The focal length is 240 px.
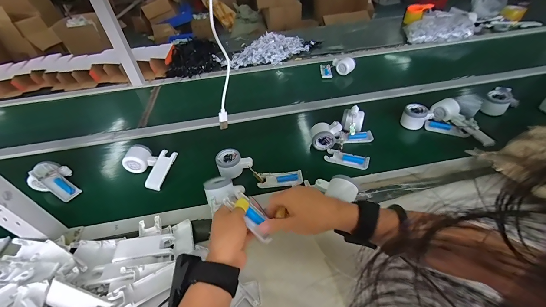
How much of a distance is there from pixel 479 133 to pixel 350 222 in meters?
0.530

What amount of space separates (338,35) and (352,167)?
36.45 inches

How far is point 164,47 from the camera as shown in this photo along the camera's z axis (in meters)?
1.134

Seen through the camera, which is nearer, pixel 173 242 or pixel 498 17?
pixel 173 242

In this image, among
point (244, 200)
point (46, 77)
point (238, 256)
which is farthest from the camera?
point (46, 77)

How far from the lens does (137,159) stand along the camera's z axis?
1.999 feet

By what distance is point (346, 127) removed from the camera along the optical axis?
2.214ft

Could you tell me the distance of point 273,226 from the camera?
374 millimetres

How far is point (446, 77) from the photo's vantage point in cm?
140.4

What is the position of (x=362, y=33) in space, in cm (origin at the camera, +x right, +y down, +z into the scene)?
(45.2, -61.0, 124.1)

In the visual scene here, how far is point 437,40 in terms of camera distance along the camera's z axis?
3.460 ft

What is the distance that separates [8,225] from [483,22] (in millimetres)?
1873

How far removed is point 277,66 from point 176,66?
0.428 metres

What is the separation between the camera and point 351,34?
1.257 meters

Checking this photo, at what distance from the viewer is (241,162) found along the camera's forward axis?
59.2 cm

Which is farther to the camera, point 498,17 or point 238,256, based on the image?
point 498,17

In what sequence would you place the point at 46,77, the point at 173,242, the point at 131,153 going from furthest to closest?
1. the point at 46,77
2. the point at 131,153
3. the point at 173,242

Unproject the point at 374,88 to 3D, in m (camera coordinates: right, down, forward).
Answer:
(0.651, -0.420, 1.573)

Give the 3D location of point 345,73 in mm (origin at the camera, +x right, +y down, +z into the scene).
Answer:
(273, -299, 920)

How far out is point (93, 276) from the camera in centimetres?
42.8

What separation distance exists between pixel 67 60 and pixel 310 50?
3.557ft

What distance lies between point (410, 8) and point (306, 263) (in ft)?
4.434

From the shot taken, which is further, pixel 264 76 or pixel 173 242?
pixel 264 76
